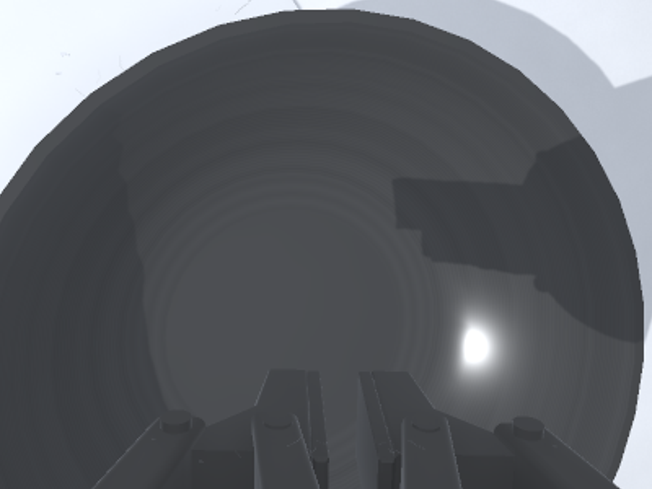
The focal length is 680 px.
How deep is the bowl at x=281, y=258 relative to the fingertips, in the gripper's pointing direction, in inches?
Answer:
3.3
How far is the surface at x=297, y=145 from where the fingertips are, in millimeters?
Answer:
90
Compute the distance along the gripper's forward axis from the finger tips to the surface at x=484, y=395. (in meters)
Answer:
0.084
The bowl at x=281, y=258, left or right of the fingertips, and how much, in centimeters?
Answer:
left 1.2
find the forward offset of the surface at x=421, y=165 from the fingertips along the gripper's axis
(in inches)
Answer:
3.3
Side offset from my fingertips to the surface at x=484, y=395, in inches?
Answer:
right 2.1
